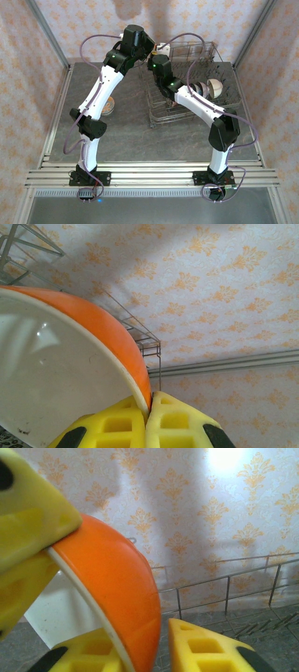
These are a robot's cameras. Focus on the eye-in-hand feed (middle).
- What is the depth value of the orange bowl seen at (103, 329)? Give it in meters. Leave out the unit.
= 0.076
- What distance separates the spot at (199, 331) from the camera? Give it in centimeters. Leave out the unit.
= 55.1
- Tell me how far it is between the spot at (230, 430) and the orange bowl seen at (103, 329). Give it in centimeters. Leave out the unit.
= 67.0
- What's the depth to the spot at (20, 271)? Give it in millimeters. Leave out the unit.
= 413
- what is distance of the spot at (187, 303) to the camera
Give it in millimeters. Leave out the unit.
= 453
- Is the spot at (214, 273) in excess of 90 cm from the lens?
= nope
